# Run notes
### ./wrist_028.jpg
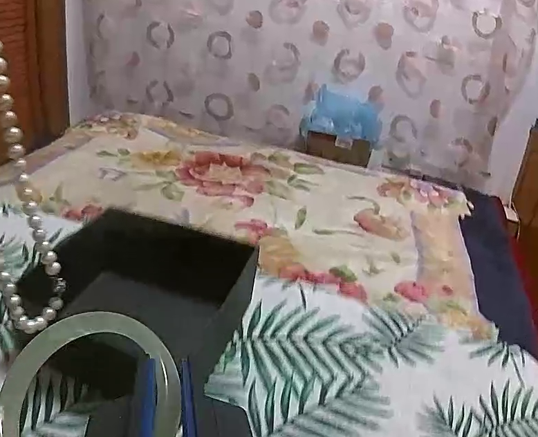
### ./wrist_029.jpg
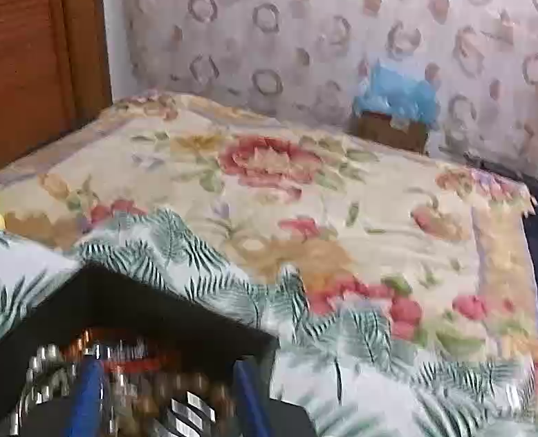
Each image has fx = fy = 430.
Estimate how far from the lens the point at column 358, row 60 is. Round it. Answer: 1.86 m
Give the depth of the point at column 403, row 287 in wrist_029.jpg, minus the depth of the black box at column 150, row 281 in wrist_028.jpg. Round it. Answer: 0.43 m
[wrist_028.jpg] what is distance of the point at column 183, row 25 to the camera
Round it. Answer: 1.98 m
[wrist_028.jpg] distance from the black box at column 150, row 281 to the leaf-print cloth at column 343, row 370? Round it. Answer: 0.17 m
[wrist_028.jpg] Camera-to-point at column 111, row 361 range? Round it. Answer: 0.21 m
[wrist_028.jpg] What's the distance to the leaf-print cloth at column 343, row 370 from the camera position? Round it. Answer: 0.29 m
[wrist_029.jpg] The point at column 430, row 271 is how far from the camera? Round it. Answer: 0.81 m
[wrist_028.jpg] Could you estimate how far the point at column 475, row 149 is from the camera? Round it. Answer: 1.96 m
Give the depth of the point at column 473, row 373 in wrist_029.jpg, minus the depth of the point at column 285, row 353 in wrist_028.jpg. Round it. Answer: 0.29 m
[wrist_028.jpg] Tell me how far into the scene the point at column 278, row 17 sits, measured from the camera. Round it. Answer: 1.91 m
